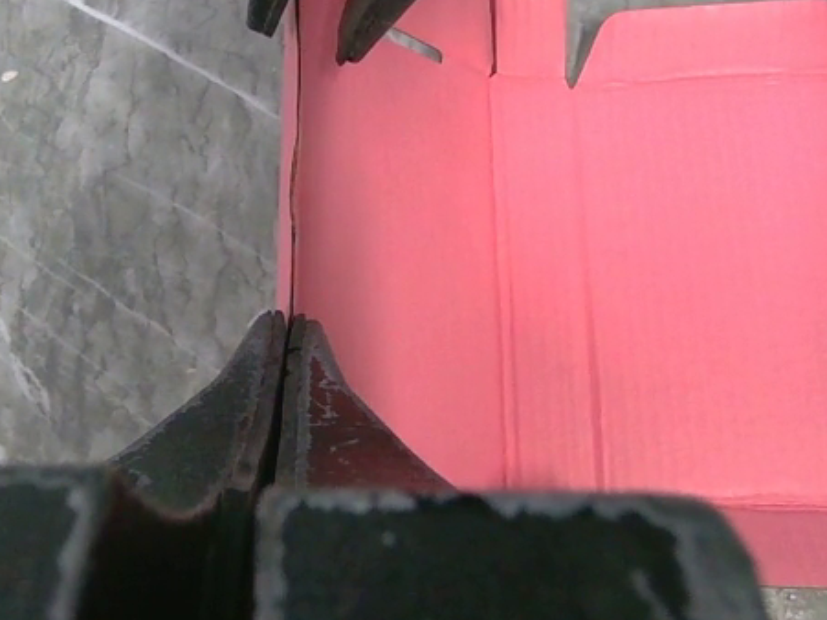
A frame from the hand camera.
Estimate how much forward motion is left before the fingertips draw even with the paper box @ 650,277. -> 4.7 cm
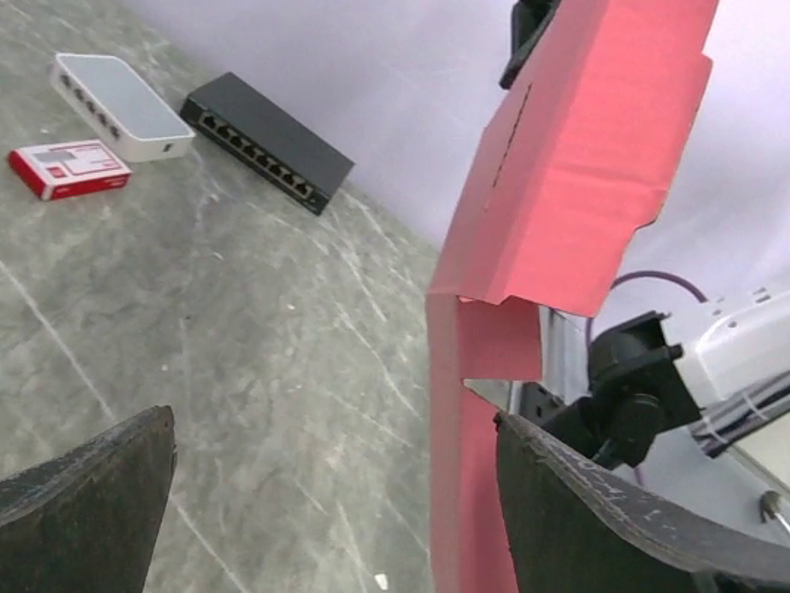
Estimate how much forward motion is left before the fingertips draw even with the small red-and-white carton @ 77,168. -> 28.6 cm
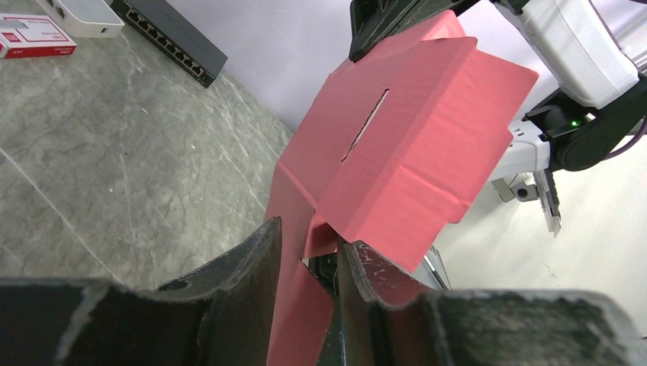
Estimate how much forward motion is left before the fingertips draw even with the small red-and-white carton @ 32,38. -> 21.1 cm
